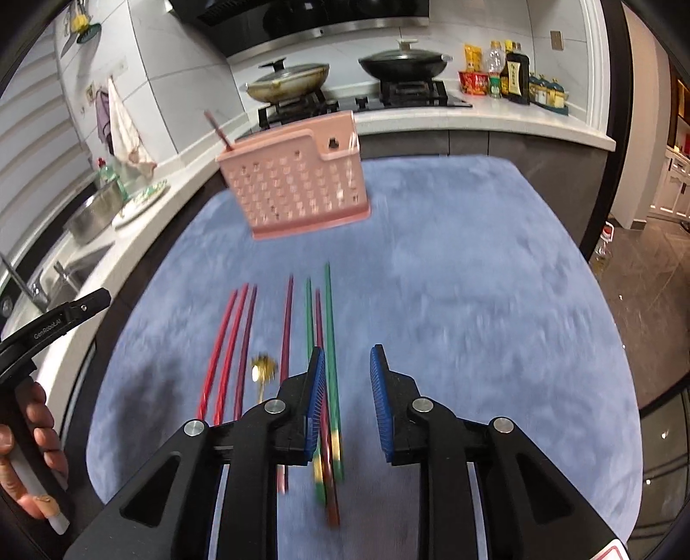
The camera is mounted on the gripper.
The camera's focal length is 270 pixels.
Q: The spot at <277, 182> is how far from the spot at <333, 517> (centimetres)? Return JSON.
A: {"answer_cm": 36.5}
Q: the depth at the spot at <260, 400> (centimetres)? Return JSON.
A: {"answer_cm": 22.6}
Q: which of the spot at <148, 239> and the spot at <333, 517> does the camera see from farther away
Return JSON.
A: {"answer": "spot at <148, 239>"}
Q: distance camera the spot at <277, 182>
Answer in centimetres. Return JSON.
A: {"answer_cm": 32.0}
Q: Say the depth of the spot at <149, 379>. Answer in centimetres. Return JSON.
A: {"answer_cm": 26.0}
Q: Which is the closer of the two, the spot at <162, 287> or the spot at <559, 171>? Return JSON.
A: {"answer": "spot at <162, 287>"}
